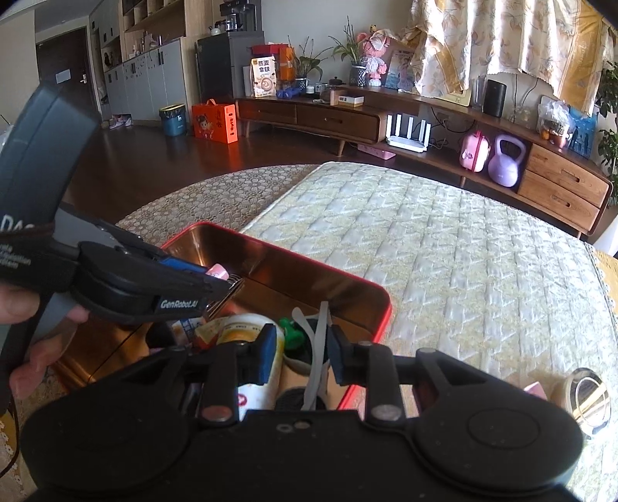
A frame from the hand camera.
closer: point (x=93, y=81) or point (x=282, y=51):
point (x=282, y=51)
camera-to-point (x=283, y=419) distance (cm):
6
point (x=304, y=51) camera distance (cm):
170
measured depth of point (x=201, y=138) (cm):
219
